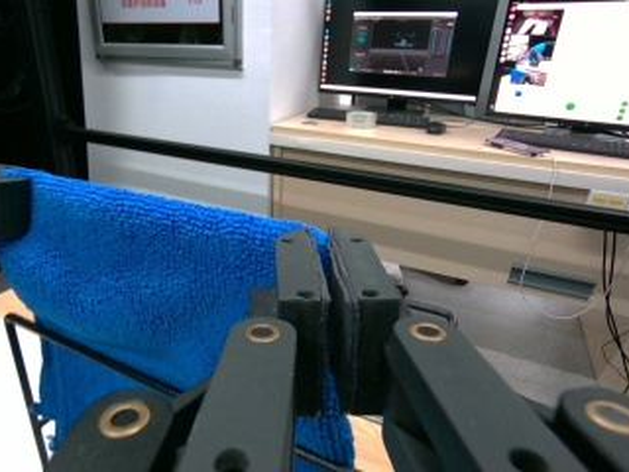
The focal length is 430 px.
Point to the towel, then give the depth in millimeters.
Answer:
[150, 276], 153 millimeters

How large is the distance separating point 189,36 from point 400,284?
126.0 centimetres

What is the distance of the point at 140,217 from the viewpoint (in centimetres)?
14.9

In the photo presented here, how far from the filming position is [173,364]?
0.534ft

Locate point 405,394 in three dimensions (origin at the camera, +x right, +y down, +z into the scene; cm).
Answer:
(1.5, 2.6, 7.2)

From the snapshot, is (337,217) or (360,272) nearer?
(360,272)

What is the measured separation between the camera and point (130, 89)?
1573 mm

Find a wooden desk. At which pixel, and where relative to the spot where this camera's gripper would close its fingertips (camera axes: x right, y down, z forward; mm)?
(474, 148), offset (449, -256, 1132)

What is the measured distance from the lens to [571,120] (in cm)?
140.1

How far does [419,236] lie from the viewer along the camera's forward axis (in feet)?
4.57

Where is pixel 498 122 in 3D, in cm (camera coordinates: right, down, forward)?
(65.6, -40.7, 158.8)

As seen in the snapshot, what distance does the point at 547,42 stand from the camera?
53.71 inches

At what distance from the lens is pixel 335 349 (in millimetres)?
88

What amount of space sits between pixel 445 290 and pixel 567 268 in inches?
27.82

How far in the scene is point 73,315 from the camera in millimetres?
165

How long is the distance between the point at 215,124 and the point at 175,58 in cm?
26.6

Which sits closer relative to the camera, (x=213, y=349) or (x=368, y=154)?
(x=213, y=349)

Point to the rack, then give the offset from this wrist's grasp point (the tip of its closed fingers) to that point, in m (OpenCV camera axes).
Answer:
[85, 351], offset (-0.099, 0.042, 0.064)

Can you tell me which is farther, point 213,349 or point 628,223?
point 628,223

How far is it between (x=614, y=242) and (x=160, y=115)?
1482mm
